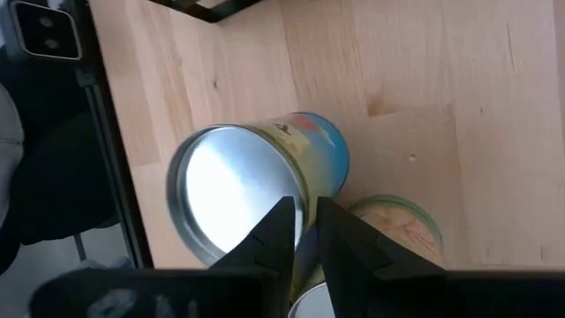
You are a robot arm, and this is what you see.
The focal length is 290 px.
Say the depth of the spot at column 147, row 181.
About 27.5 cm.

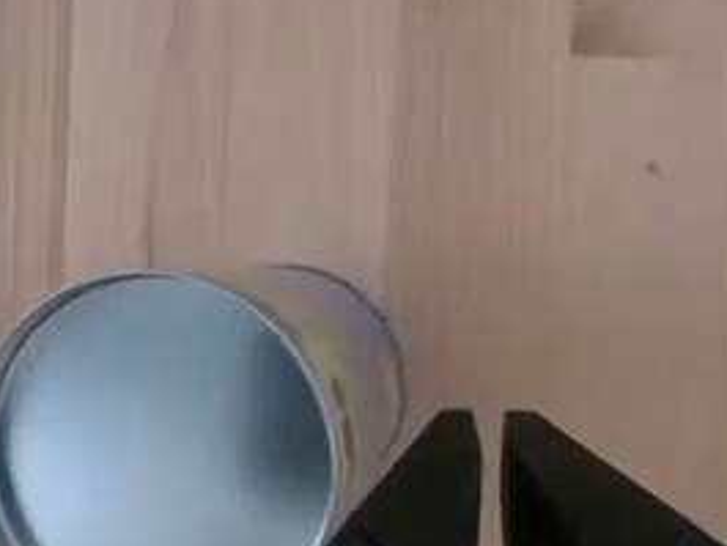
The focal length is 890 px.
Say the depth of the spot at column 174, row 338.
About 15.2 cm.

